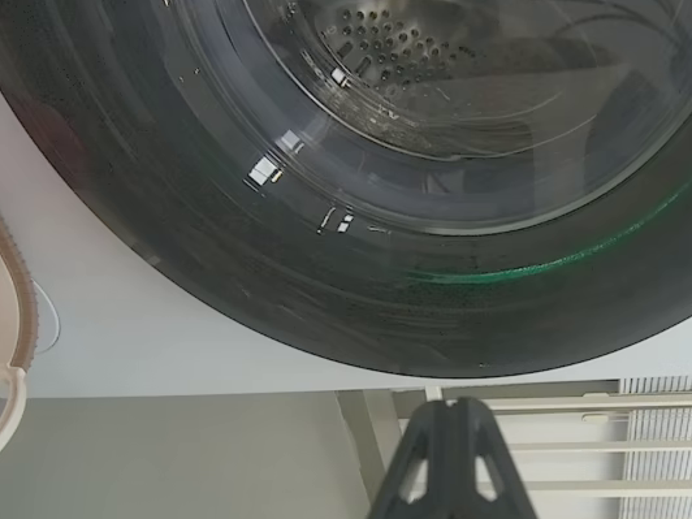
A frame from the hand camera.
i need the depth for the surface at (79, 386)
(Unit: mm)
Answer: 566 millimeters
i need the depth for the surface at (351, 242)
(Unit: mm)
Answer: 464 millimeters
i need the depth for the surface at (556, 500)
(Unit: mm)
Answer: 1605 millimeters
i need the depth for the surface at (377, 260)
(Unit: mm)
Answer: 460 millimeters
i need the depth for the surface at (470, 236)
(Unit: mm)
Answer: 447 millimeters
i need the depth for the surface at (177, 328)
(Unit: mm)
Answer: 511 millimeters
